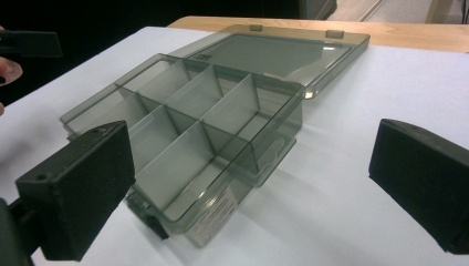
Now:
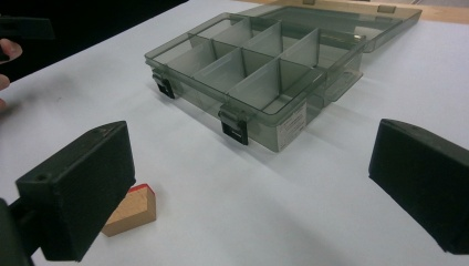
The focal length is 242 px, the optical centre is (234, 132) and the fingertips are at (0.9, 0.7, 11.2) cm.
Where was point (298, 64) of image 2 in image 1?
[220, 131]
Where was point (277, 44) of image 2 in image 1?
[212, 92]
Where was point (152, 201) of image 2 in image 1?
out of view
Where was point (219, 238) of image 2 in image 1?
out of view
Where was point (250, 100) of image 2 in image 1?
[173, 173]
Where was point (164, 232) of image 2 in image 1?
out of view
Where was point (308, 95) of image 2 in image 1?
[229, 178]
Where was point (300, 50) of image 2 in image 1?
[229, 105]
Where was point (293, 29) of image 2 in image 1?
[228, 73]
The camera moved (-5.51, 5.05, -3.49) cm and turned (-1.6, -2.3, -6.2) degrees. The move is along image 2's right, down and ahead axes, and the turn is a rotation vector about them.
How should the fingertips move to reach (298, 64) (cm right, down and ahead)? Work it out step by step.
Match in image 1: (220, 131)
Lens distortion: small
Corrected for the turn = (220, 131) rotated by (1.6, 2.3, 6.2) degrees = (230, 123)
Shift in x = 230 - 298 = -68 px
Pixels from centre = 230 - 234 = -4 px
Depth = (focal length * move right - pixels from centre * move ahead) / shift = (242 * (-5.51) - (-4) * (-3.49)) / (-68) = (-1333.42 - 13.96) / (-68) = -1347.38 / (-68) = 19.8 cm
Right of the camera = (x - centre x) * depth / focal length = (298 - 234) * 19.8 / 242 = 5.2 cm
Down from the camera = (y - centre y) * depth / focal length = (64 - 132) * 19.8 / 242 = -5.6 cm
From the fingertips = (right, down, depth) - fingertips = (5.2, -5.6, 19.8) - (0.9, 0.7, 11.2) = (4.3, -6.3, 8.6) cm
Is that point where the fingertips would close? no
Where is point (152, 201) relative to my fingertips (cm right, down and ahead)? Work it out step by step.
Match in image 1: out of view, so can't triangulate
Depth ~ 17.3 cm
Right of the camera = (x - centre x) * depth / focal length = (152 - 234) * 17.3 / 242 = -5.9 cm
Down from the camera = (y - centre y) * depth / focal length = (201 - 132) * 17.3 / 242 = 4.9 cm
From the fingertips = (right, down, depth) - fingertips = (-5.9, 4.9, 17.3) - (0.9, 0.7, 11.2) = (-6.8, 4.2, 6.1) cm
Is that point where the fingertips would close? no
